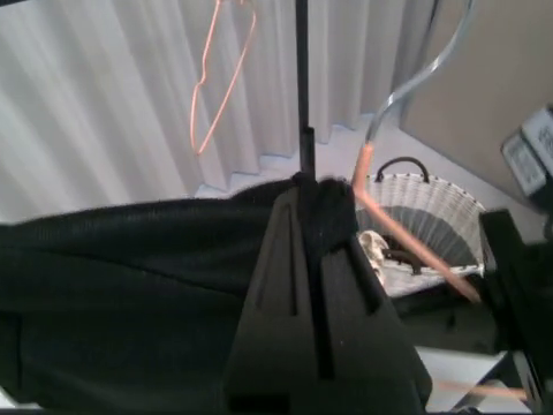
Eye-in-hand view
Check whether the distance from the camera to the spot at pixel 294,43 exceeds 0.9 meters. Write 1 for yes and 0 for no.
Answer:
1
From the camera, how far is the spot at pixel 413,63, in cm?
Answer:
184.3 centimeters
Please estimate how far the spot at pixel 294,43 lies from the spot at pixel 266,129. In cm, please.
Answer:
41.1 centimeters
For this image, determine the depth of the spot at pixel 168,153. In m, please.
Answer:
1.552 meters
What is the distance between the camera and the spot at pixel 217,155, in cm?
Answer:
161.6 centimeters
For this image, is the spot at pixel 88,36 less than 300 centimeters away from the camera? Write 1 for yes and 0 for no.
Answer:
1
